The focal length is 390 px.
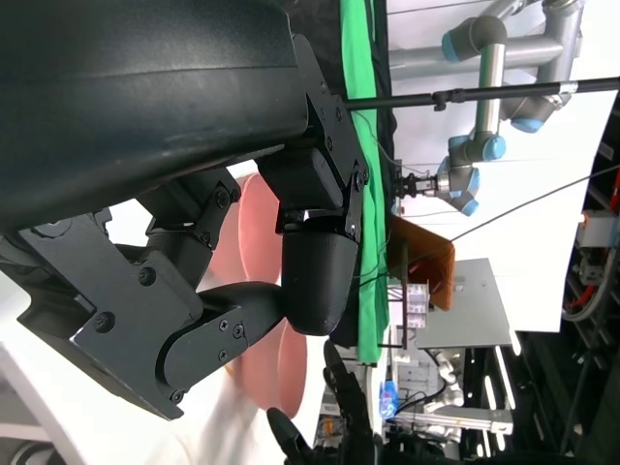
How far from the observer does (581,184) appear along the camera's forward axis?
1992mm

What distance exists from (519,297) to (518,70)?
1.381 m

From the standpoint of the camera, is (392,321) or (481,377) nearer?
(392,321)

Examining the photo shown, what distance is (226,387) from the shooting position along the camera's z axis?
1.349 ft

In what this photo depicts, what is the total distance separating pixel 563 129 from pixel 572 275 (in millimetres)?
2701

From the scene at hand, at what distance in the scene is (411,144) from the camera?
2.076m

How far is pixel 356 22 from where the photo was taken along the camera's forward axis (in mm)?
803

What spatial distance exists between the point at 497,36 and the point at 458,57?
16.3 cm

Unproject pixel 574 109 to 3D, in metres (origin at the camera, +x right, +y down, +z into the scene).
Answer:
(1.263, -0.598, 1.850)

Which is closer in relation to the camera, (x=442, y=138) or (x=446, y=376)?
(x=442, y=138)

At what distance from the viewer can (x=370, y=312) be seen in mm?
1081

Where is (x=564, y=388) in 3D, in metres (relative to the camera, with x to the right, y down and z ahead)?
(2.476, 1.557, 3.780)

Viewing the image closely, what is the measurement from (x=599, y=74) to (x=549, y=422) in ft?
12.645

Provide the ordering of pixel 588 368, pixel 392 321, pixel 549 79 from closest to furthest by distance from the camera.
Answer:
pixel 392 321 < pixel 549 79 < pixel 588 368

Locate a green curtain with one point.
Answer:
(363, 145)

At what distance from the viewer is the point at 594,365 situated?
3484mm

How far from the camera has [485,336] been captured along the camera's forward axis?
1.465 metres

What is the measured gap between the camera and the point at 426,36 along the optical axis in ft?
6.700
